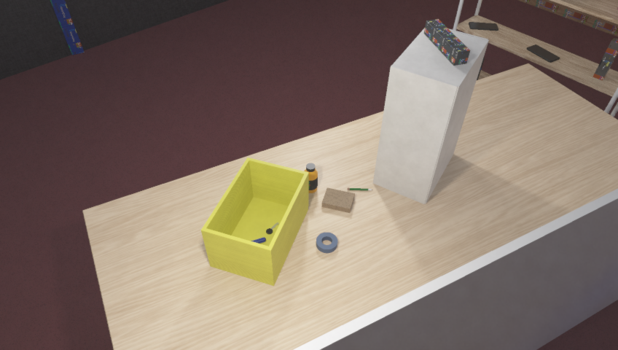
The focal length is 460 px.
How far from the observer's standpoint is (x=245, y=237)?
1.41 meters

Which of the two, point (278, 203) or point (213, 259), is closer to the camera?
point (213, 259)

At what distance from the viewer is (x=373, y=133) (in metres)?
1.77

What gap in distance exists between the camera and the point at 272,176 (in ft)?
4.67

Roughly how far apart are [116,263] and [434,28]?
1151 millimetres

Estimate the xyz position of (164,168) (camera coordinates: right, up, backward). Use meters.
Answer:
(-0.807, 0.035, -2.559)

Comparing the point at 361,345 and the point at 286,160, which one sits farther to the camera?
the point at 286,160

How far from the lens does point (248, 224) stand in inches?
56.80

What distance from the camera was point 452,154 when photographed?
5.485ft

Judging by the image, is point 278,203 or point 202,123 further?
point 202,123

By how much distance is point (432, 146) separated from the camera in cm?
134.7

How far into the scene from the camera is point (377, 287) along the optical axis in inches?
50.84

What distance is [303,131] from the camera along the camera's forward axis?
2797mm

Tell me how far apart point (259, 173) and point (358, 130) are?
1.704 feet

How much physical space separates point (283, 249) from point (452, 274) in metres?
0.55

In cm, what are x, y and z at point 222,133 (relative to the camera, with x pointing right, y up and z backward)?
(-52.3, 24.9, -277.6)

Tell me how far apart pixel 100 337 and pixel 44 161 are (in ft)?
4.02

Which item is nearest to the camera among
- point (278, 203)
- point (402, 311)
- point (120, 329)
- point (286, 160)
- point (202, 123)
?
point (402, 311)

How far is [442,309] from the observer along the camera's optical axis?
0.94 m

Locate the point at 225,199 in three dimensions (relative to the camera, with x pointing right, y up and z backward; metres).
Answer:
(-0.237, -0.069, -1.302)

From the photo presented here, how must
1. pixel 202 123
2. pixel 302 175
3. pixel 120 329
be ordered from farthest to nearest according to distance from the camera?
pixel 202 123 > pixel 302 175 > pixel 120 329

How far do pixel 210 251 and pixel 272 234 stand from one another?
0.711 ft

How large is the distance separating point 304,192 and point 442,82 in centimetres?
49.9
